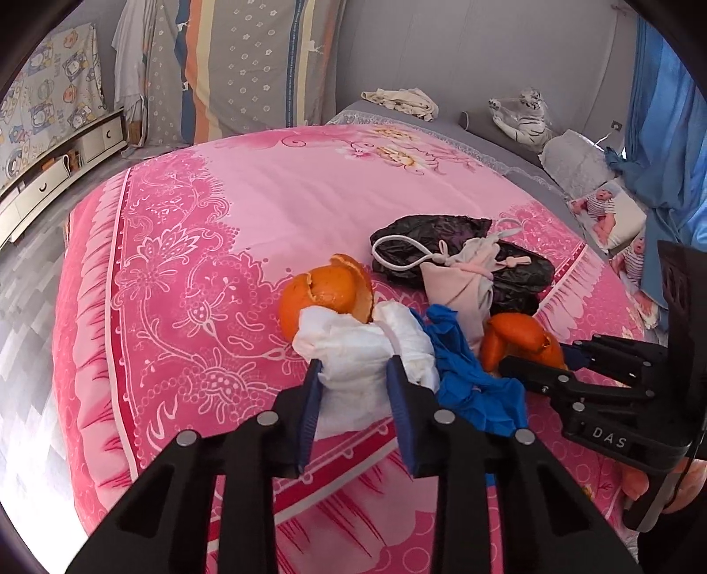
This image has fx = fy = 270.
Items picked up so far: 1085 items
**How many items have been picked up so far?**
So far, 1085 items have been picked up.

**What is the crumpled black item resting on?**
The crumpled black item is on the pink bedspread.

**In terms of distance to the camera, which is greater: the pink bedspread @ <212, 228> or the spot @ <522, 115>? Use a full sentence.**
Between the pink bedspread @ <212, 228> and the spot @ <522, 115>, the more distant from the lens is the spot @ <522, 115>.

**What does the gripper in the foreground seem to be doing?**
Picking up a white crumpled item

**camera distance: the white crumpled tissue wad @ <357, 348> less than the surface at <461, 200>?**
yes

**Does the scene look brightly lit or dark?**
Brightly lit

**Please tell me the depth of the surface at <165, 175> as seen from the camera. Use a full sentence.**
The estimated depth of the surface at <165, 175> from the camera is 26.7 cm.

